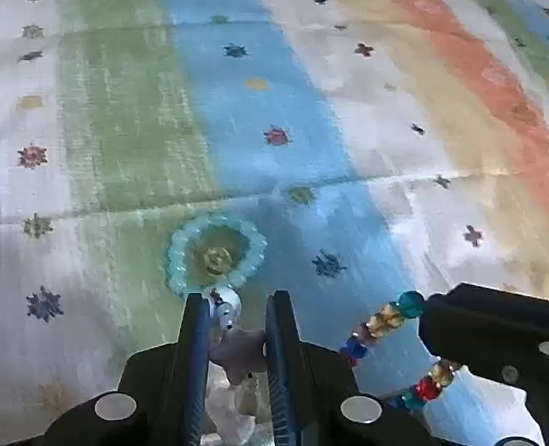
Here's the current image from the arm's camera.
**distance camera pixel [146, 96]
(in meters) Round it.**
It's about 0.41 meters away.

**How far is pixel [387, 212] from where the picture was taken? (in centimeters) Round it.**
Around 40 centimeters.

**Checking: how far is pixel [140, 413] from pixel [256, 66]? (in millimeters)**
Approximately 433 millimeters.

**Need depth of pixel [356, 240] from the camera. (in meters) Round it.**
It's roughly 0.38 meters from the lens.

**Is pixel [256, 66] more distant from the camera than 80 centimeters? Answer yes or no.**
no

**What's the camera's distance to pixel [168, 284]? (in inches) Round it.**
It's roughly 13 inches from the lens.

